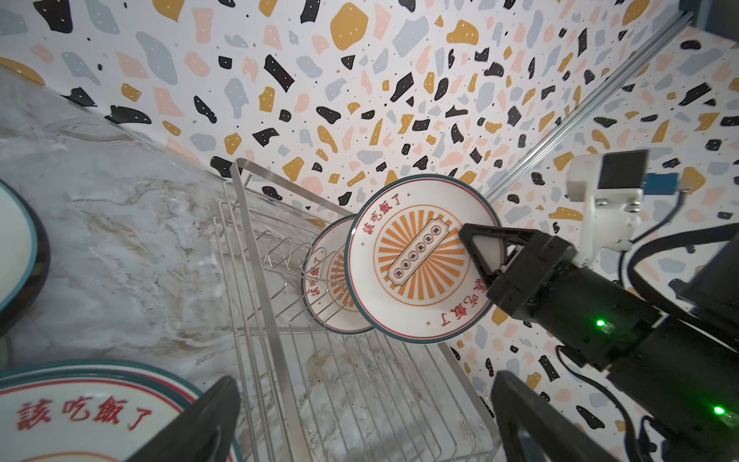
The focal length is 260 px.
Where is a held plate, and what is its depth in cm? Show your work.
Position in the image: (420, 260)
Edge pixels: (392, 281), (443, 222)
Size in pixels = √((443 - 392)² + (281 - 222)²) = 78 px
True size ≈ 9.0 cm
Depth = focal length · true size / size in pixels = 260 · 9.0 / 78 = 30.0 cm
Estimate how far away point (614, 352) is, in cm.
17.3
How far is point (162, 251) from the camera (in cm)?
30.2
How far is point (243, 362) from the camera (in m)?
0.287
